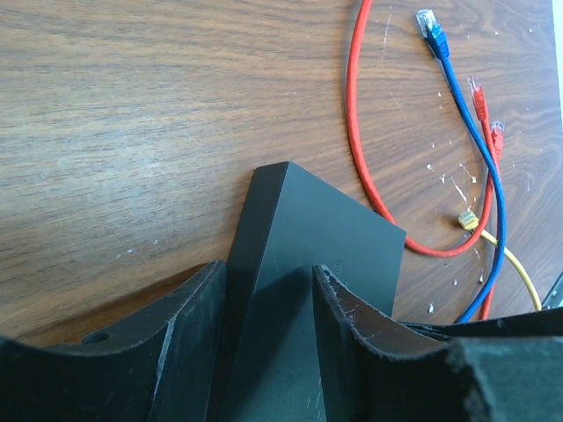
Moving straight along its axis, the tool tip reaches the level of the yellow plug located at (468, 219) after 4.6 inches.
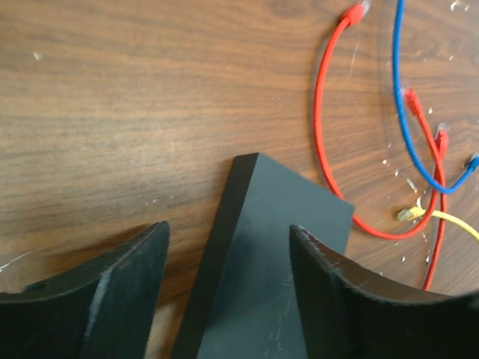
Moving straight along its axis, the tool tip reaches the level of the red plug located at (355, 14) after 7.7 inches.
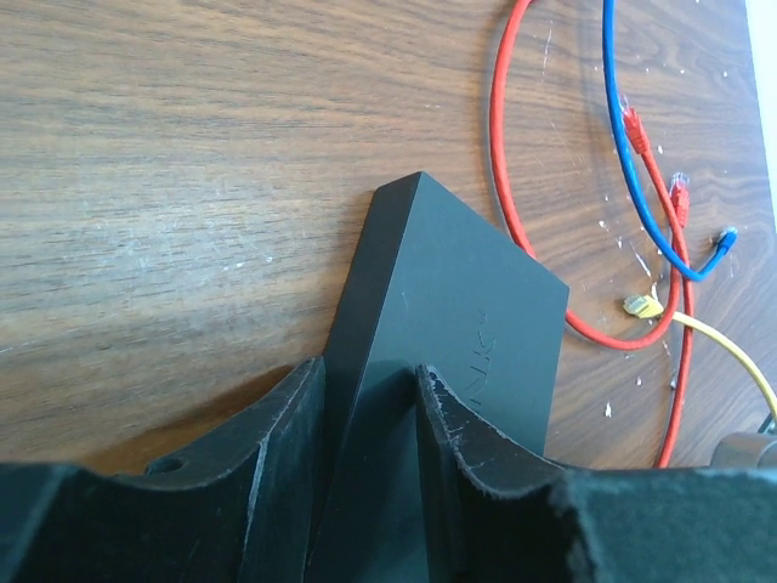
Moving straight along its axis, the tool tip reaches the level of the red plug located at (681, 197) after 8.5 inches.
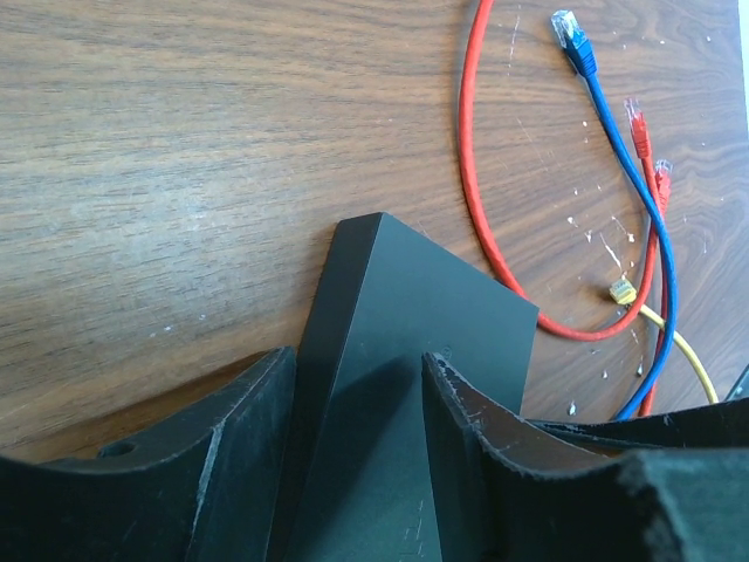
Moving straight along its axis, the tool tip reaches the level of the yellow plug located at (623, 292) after 4.6 inches.
